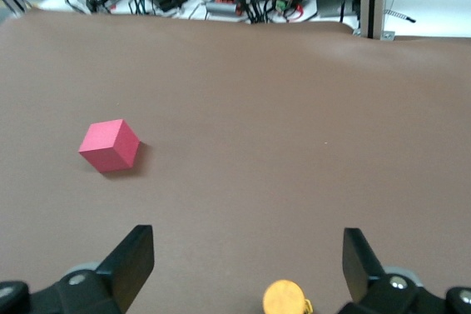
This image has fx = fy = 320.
Side of the pink cube with respect to the end effector: left or right?
=> Relative to the gripper, the pink cube is on the left.
if the hand moves 80 cm straight ahead, does it still fall short of the pink cube
=> no
